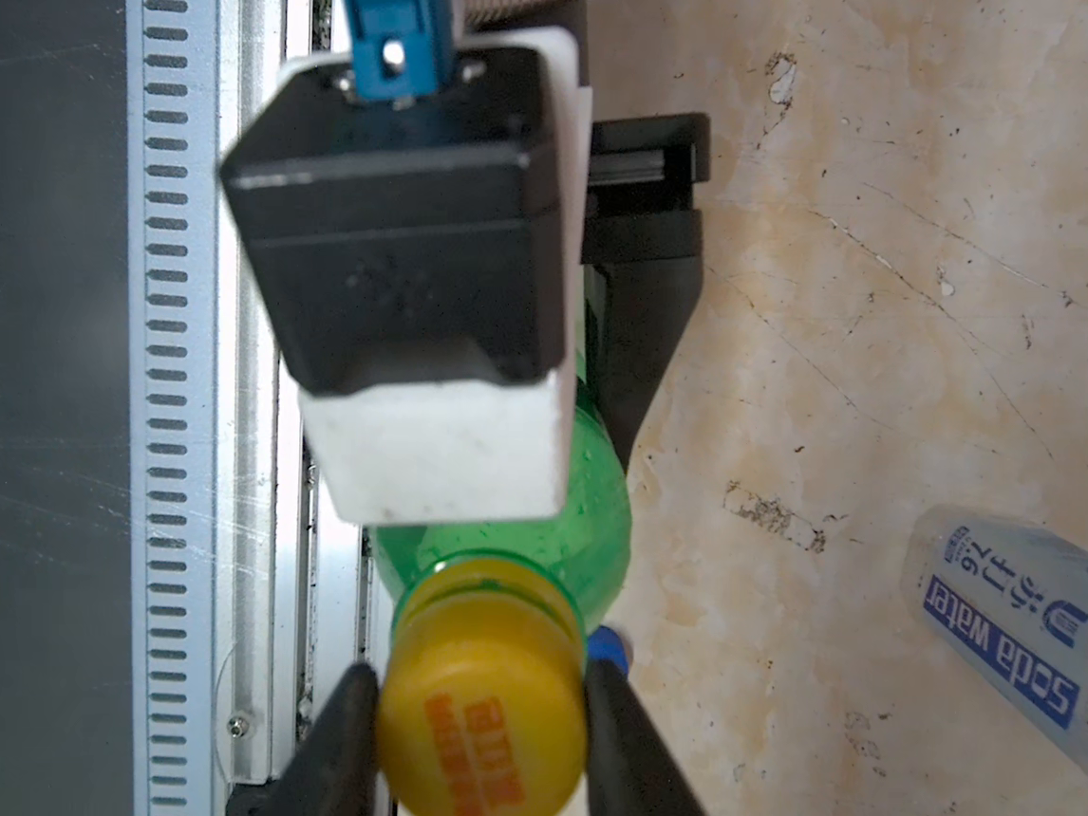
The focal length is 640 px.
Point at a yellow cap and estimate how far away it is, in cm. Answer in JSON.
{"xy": [480, 708], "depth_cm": 8.0}
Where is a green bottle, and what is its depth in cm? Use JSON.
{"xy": [506, 589], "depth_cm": 9.0}
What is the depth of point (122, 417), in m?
0.305
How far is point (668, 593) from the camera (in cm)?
31.8
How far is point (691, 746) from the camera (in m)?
0.329
